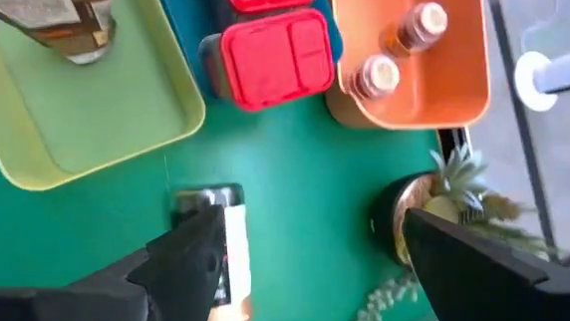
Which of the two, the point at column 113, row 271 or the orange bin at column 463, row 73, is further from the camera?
orange bin at column 463, row 73

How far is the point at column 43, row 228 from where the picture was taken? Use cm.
25.2

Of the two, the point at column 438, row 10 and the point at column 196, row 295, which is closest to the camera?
point at column 196, row 295

